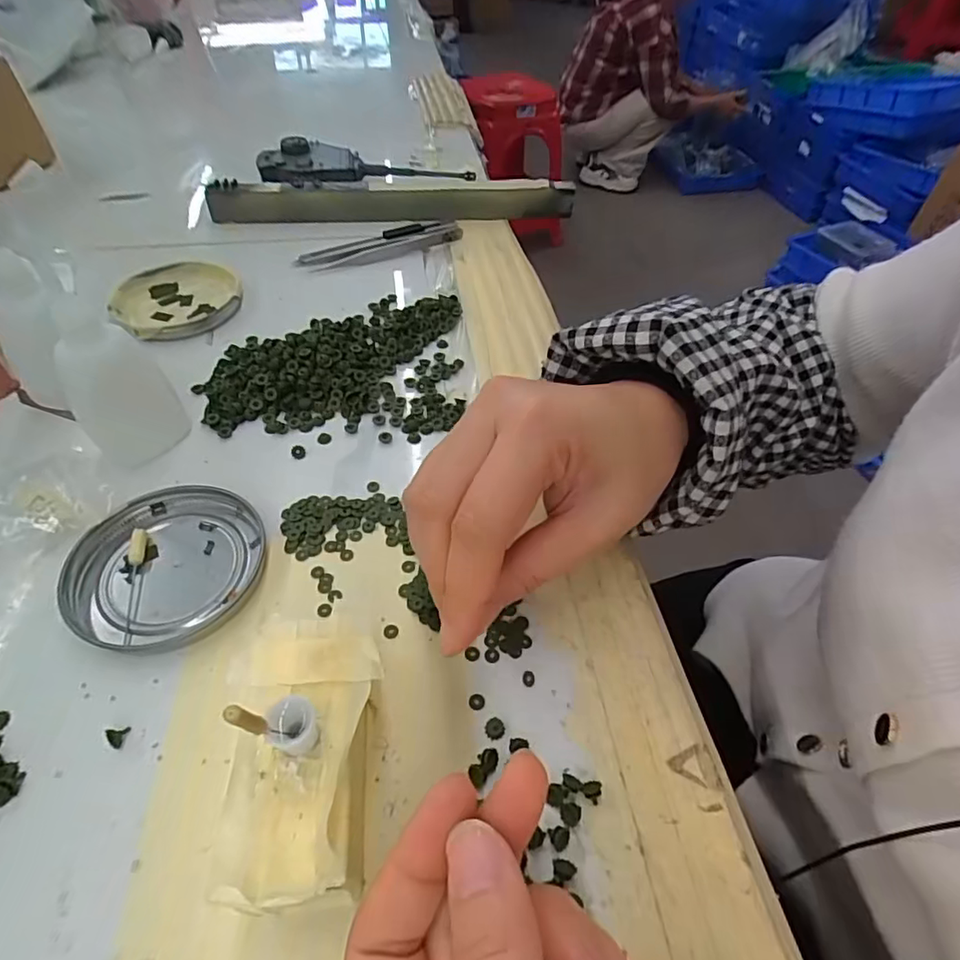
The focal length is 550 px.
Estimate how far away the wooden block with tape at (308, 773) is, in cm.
18.0
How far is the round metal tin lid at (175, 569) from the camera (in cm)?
23.8
